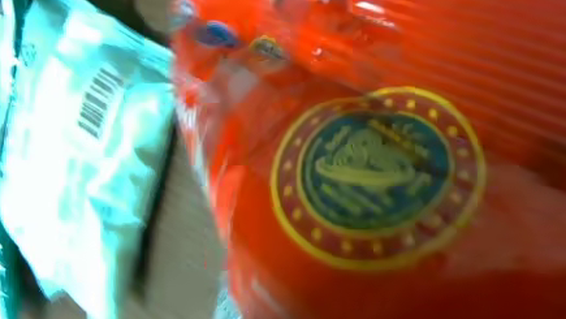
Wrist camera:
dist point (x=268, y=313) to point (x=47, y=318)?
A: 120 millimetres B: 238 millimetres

B

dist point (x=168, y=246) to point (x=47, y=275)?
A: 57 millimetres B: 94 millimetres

A

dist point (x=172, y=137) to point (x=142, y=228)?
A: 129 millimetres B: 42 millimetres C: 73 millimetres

B

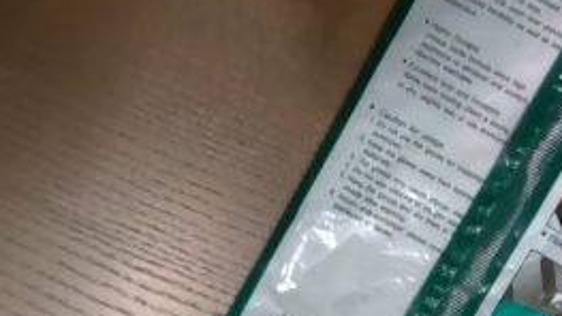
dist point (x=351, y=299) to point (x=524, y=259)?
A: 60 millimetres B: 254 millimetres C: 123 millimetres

A

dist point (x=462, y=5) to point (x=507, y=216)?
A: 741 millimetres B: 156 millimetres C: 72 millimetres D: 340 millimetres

C

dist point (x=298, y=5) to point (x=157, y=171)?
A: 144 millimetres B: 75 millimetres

B

